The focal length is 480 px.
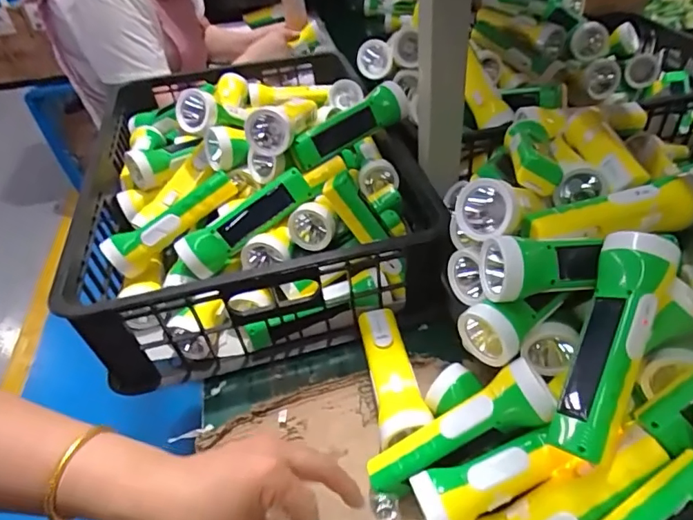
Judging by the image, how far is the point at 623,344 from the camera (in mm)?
325

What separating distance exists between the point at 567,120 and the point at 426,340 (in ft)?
1.109

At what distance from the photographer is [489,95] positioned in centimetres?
66.4

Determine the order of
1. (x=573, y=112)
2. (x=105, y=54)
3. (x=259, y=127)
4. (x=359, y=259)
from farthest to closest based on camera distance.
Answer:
(x=105, y=54), (x=573, y=112), (x=259, y=127), (x=359, y=259)

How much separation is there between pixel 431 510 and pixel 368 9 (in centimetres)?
131.7

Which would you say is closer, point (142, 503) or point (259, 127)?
point (142, 503)

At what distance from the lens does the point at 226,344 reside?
57.2cm

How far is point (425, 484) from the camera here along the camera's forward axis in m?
0.353

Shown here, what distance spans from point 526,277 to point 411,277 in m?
0.164

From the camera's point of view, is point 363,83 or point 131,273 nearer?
point 131,273

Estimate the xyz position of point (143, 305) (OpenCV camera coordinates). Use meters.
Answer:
(-0.188, 0.043, 0.465)

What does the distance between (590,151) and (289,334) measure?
0.410 metres

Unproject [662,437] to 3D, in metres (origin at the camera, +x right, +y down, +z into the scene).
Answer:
(0.223, 0.125, 0.314)

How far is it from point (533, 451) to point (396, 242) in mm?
230

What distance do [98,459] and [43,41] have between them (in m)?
1.641

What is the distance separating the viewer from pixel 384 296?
538mm

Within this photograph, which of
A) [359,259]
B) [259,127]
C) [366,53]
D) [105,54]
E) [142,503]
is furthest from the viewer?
[105,54]

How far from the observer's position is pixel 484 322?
38.9 centimetres

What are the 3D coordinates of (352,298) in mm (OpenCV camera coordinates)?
(7, 43, 531)

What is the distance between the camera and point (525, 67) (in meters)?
0.729

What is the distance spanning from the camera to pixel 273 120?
0.564 metres

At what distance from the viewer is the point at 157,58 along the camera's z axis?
2.960 ft
